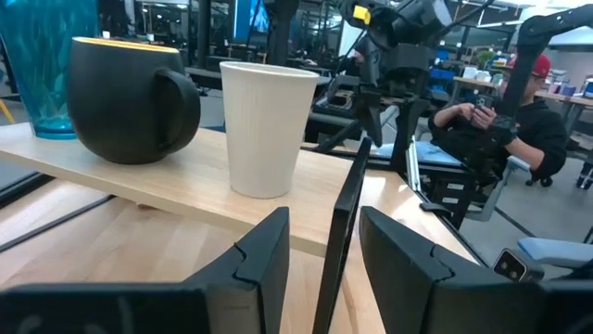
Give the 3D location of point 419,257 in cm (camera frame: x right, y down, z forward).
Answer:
(2.7, 2.0, 6.8)

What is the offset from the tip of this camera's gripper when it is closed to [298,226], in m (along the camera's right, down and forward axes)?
(-0.010, 0.024, 0.118)

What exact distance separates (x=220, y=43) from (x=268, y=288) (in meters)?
1.28

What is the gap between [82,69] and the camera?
23.5 cm

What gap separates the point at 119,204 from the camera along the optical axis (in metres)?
0.49

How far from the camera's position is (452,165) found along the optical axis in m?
0.87

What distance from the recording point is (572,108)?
123.47 inches

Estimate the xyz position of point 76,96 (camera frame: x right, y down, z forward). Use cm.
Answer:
(-18.2, -6.0, 24.3)

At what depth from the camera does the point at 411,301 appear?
0.225ft

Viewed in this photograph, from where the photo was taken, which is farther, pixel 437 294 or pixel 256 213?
pixel 256 213

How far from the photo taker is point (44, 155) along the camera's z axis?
0.924ft

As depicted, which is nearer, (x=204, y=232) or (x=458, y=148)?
(x=204, y=232)

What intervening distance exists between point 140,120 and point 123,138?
2.3cm

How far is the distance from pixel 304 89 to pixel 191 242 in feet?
0.99

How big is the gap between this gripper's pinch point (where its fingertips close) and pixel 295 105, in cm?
13.8

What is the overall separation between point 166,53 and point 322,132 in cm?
80.8

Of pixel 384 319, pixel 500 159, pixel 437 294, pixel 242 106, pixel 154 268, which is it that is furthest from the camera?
pixel 500 159

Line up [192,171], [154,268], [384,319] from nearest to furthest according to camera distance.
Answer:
1. [384,319]
2. [192,171]
3. [154,268]

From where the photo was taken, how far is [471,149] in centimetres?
86.3

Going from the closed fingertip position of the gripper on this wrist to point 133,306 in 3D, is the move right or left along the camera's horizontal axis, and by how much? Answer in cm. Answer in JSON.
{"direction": "left", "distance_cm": 3.0}

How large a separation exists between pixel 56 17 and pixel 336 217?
32.5 centimetres

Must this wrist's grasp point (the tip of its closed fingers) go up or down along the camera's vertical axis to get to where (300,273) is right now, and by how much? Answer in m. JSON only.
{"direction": "down", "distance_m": 0.118}

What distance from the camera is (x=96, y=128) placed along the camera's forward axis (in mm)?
251

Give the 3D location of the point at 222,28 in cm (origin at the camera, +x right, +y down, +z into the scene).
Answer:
(-30.1, -56.1, 118.3)

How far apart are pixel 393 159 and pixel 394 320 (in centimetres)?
76.8

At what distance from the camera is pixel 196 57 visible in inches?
47.20

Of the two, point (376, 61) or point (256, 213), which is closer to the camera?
point (256, 213)
